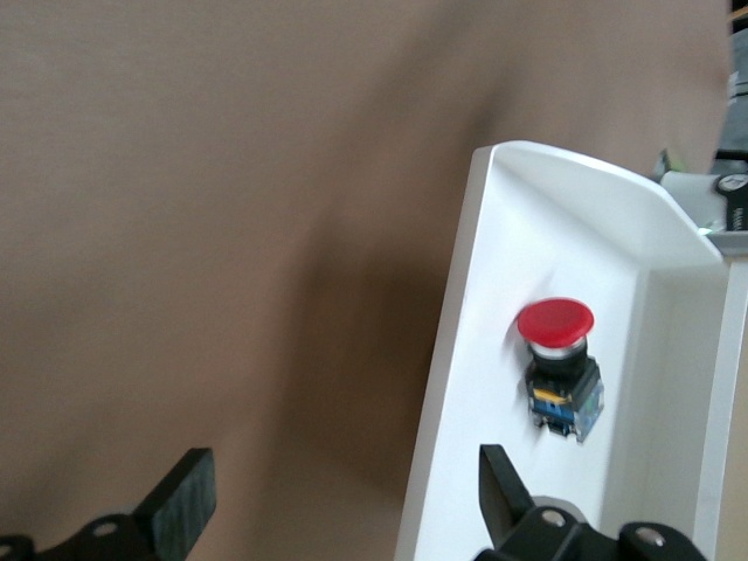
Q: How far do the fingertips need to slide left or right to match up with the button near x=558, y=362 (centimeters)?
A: 12.0 to the right
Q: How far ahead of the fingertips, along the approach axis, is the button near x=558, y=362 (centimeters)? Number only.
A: 11.1
